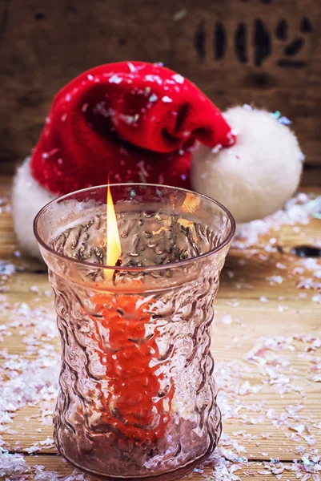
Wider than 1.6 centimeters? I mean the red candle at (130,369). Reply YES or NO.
YES

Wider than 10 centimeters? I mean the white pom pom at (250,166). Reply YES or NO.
NO

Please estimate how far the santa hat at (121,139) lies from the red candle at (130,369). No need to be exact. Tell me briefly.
28 centimeters

